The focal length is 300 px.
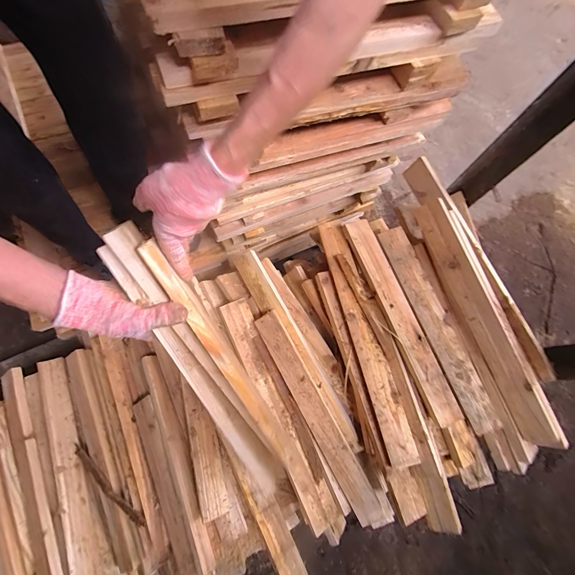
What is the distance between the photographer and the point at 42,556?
651 mm

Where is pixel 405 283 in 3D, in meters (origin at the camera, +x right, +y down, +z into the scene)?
(0.247, -0.009, 0.629)

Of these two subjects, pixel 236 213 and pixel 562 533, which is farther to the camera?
pixel 562 533

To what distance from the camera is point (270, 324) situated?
0.653 metres

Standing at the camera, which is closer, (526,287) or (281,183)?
(281,183)

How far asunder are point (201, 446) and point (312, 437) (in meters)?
0.228

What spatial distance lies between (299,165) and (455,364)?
506mm

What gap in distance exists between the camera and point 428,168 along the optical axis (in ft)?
2.035

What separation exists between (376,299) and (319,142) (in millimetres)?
327

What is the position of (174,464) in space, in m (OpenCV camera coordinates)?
(-0.232, 0.364, 0.620)

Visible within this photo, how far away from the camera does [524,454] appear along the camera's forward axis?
0.582 meters

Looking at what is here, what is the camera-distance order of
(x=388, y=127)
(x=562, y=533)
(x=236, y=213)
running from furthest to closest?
(x=562, y=533)
(x=236, y=213)
(x=388, y=127)

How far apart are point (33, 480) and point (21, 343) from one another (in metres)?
0.561

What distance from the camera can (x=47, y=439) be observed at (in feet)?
2.298

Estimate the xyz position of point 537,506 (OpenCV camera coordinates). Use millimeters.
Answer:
(880, 771, 1057)

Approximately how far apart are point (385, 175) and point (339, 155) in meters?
0.237

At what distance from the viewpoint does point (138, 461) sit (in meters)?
0.651

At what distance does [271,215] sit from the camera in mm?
743

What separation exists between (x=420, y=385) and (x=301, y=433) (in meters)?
0.260

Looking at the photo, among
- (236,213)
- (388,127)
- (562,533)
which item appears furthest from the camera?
(562,533)

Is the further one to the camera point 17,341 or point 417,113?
point 17,341

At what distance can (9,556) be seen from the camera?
643mm

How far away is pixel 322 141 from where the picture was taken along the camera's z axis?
1.801 feet
